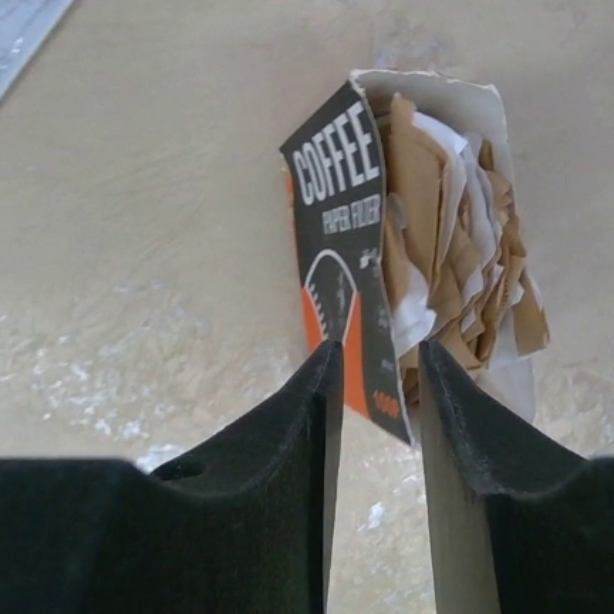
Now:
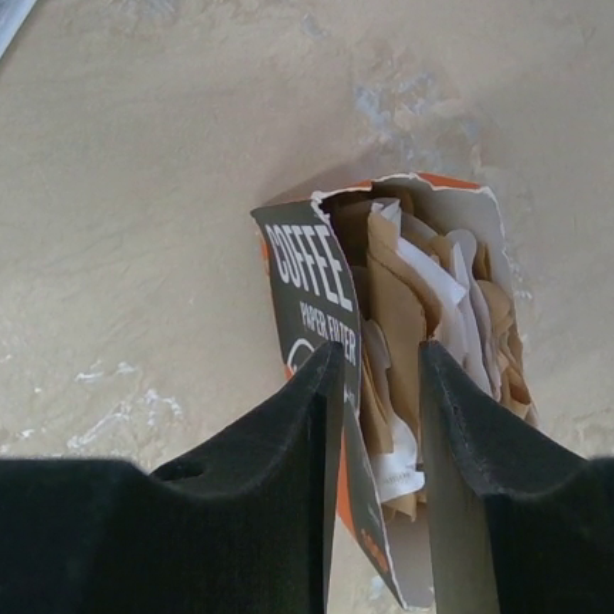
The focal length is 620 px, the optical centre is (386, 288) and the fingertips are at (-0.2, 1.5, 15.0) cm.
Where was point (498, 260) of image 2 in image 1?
[500, 156]
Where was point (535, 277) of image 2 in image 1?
[529, 230]
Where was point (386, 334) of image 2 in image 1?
[405, 199]
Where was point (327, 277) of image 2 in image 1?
[354, 162]
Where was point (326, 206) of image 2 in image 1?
[361, 82]
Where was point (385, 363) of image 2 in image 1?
[402, 225]
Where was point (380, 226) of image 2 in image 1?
[401, 106]
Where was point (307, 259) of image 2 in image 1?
[335, 158]
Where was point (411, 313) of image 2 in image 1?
[426, 173]
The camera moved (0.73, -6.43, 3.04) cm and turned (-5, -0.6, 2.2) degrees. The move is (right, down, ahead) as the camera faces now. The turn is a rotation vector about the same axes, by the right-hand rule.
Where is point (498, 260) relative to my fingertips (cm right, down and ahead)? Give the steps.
In image 1: (500, 156)
Lens distortion: small
With the camera's turn undone = (500, 156) rotated by (5, 0.6, -2.2) degrees = (503, 93)
Shift in y = 93 - 260 = -167 px
Pixels from centre = 93 - 288 = -195 px
Depth = (focal length * move down - pixels from centre * move ahead) / shift = (620 * (-6.43) - (-195) * 3.04) / (-167) = (-3986.6 - (-592.8)) / (-167) = -3393.8 / (-167) = 20.3 cm
Right of the camera = (x - centre x) * depth / focal length = (498 - 386) * 20.3 / 620 = 3.7 cm
Down from the camera = (y - centre y) * depth / focal length = (260 - 288) * 20.3 / 620 = -0.9 cm
From the fingertips = (right, down, depth) - fingertips = (3.7, -0.9, 20.3) - (-0.2, 1.5, 15.0) = (3.9, -2.4, 5.3) cm
Is that point where the fingertips would close? no
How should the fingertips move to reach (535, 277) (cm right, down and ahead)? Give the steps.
In image 1: (529, 230)
Lens distortion: small
With the camera's turn undone = (529, 230) rotated by (5, 0.6, -2.2) degrees = (534, 169)
Shift in y = 169 - 277 = -108 px
Pixels from centre = 169 - 288 = -119 px
Depth = (focal length * move down - pixels from centre * move ahead) / shift = (620 * (-6.43) - (-119) * 3.04) / (-108) = (-3986.6 - (-361.76)) / (-108) = -3624.84 / (-108) = 33.6 cm
Right of the camera = (x - centre x) * depth / focal length = (535 - 386) * 33.6 / 620 = 8.1 cm
Down from the camera = (y - centre y) * depth / focal length = (277 - 288) * 33.6 / 620 = -0.6 cm
From the fingertips = (right, down, depth) - fingertips = (8.1, -0.6, 33.6) - (-0.2, 1.5, 15.0) = (8.3, -2.1, 18.6) cm
Is that point where the fingertips would close? no
